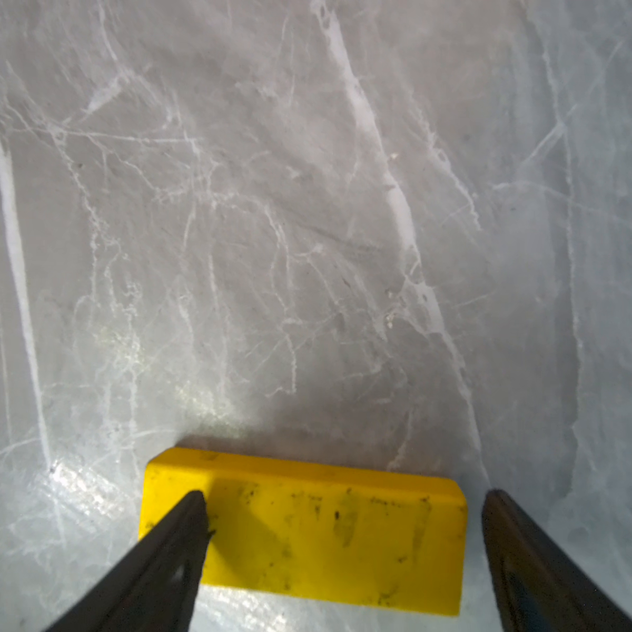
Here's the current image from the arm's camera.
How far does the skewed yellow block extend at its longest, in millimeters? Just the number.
89
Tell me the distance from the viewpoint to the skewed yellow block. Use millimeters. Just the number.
97
